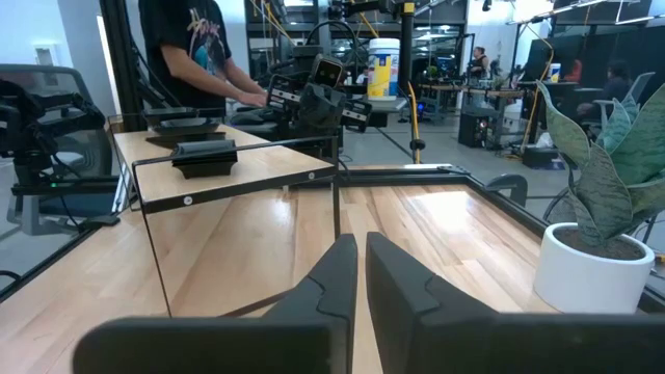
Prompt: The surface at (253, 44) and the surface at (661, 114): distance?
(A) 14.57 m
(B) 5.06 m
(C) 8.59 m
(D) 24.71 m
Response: B

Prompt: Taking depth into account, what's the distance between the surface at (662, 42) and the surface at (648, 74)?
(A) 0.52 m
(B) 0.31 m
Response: B

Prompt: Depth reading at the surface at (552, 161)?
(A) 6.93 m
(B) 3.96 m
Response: B

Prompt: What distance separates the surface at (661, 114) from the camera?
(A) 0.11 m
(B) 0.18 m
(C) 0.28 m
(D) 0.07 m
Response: C

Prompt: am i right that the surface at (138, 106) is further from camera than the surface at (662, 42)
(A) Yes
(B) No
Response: B

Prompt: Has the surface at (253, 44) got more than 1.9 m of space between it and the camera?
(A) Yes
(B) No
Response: A

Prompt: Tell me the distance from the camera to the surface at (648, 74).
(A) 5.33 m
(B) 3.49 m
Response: B

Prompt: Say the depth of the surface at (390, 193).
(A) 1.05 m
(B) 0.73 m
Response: B

